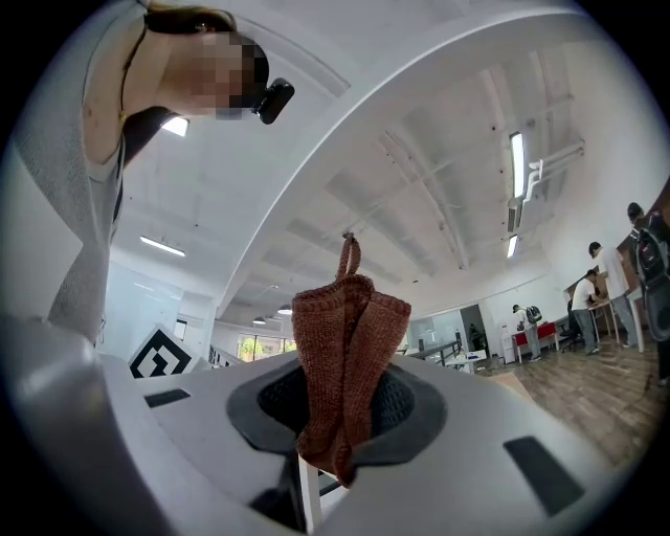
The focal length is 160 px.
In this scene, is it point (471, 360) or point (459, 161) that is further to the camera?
point (459, 161)

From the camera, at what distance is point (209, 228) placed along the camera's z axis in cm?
358.2

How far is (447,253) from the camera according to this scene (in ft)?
15.161

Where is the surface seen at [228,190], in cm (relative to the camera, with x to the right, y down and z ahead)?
(-233.4, -171.3, 273.2)

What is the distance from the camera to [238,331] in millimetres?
7271

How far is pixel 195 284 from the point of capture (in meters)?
4.860

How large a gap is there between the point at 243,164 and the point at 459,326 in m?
8.727

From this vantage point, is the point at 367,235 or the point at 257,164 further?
the point at 367,235

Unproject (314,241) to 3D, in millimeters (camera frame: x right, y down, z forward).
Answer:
(-676, -813, 4251)

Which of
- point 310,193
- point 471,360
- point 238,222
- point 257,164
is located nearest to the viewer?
point 310,193

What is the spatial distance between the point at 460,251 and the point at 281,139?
5.430m

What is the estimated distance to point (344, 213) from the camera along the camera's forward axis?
3.386 m

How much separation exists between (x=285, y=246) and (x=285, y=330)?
594.3 centimetres

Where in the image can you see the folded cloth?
(344,366)

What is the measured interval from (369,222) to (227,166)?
3.123m

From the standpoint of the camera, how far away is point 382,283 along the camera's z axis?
6.771m

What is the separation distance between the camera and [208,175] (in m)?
2.363

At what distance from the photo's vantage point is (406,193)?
8.967 feet
